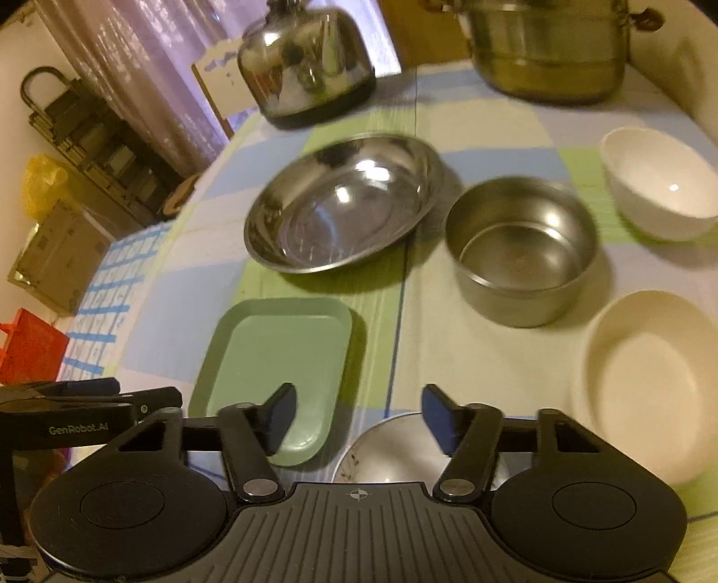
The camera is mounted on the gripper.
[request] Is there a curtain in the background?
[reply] Yes, there is.
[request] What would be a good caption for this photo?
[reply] A robot gripper over a table set with assorted bowls, plates and metal pots.
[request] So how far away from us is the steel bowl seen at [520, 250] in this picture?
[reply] about 9.6 inches
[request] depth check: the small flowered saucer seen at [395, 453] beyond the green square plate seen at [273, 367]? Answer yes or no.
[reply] no
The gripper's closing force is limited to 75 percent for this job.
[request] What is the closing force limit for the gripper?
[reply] 75 percent
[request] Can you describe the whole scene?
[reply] A black two-jawed gripper reaches over a table covered with a checked cloth in blue, green and cream. On the table are metal and white bowls, a green square plate and some large shiny metal pots. A curtain, a folded step ladder and a cardboard box can be seen in the background.
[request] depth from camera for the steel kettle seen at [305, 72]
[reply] about 16.6 inches
